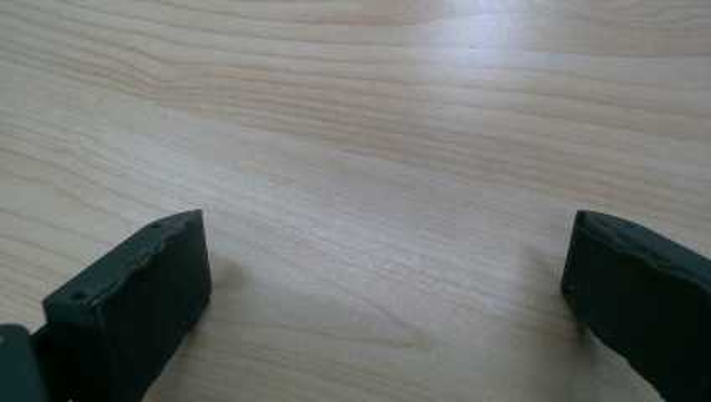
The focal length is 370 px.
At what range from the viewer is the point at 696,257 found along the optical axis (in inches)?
2.48

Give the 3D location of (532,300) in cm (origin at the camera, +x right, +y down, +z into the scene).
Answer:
(4.8, 2.6, 9.6)

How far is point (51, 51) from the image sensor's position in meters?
0.14

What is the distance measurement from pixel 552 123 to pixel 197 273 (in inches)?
4.64

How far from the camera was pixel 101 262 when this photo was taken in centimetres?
6.3

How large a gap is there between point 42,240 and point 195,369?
0.199 feet

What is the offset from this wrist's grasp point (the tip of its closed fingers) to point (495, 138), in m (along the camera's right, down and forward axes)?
(0.037, -0.029, 0.007)

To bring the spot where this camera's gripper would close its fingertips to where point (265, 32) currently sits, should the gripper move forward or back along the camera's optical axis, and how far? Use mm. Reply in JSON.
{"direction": "forward", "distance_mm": 28}

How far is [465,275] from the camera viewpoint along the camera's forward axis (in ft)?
0.33

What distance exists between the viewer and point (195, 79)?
0.425 feet

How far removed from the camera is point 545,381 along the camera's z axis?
0.09 m

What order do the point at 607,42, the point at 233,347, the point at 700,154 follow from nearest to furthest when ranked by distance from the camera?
the point at 233,347 → the point at 700,154 → the point at 607,42

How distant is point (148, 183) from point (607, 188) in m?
0.14

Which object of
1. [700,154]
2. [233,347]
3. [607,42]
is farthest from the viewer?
[607,42]

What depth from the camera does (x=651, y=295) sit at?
64 millimetres

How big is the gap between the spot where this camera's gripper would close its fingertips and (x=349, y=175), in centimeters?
2.0

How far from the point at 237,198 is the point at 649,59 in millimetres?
156

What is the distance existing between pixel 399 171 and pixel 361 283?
0.122 ft

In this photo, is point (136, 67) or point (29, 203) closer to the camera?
point (29, 203)

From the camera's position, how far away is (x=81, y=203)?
0.357 ft

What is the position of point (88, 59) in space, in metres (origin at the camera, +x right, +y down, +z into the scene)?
(-0.098, -0.053, 0.134)

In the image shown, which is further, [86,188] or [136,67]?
[136,67]

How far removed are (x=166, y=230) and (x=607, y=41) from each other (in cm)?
16.5

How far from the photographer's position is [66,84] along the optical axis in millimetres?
128

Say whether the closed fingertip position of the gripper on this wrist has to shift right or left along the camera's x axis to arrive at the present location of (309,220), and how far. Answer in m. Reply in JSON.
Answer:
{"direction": "left", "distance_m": 0.022}

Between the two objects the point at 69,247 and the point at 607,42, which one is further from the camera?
the point at 607,42

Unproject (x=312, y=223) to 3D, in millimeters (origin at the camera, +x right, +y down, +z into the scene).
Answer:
(-12, 6, 106)
